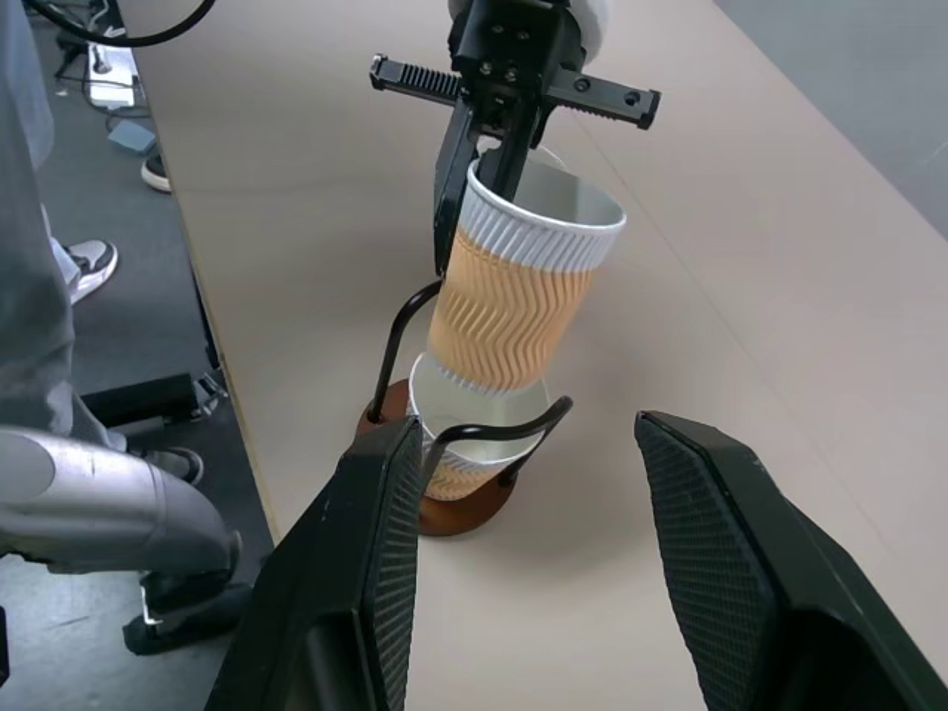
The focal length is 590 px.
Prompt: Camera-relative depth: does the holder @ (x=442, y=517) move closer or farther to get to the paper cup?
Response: Closer

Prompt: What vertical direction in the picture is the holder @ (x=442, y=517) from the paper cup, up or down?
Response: Down

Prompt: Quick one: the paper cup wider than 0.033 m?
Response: Yep

